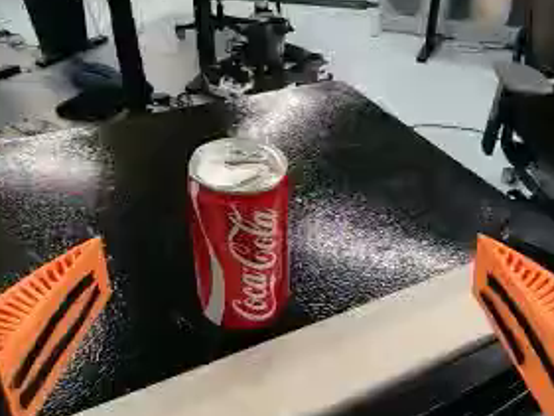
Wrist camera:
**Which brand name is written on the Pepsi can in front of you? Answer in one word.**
Coca-Cola

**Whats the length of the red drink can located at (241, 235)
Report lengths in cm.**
11.7 cm

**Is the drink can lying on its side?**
No, the can is standing upright.

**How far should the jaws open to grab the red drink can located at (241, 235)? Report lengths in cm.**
5.6 cm

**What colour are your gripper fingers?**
My gripper fingers are orange with black strips.

